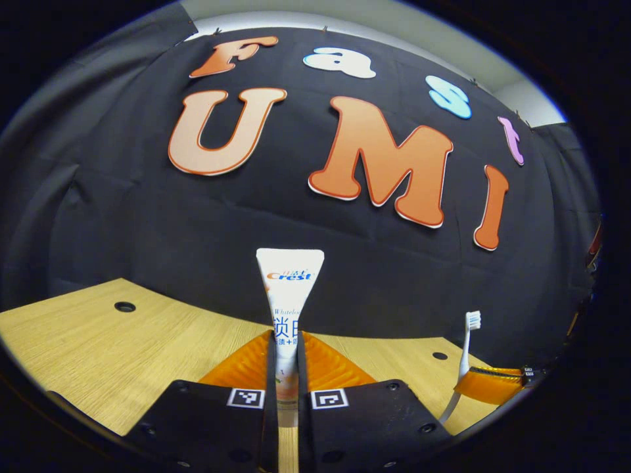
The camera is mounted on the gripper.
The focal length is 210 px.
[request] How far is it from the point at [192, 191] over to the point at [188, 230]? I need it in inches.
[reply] 4.5 in
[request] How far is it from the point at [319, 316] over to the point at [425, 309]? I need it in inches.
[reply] 14.4 in
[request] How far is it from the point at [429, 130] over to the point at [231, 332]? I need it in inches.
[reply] 33.2 in
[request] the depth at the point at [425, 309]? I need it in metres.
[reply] 0.593 m
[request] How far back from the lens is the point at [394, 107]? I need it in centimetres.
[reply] 47.3 cm
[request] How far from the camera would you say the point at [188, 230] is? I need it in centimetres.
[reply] 46.6 cm
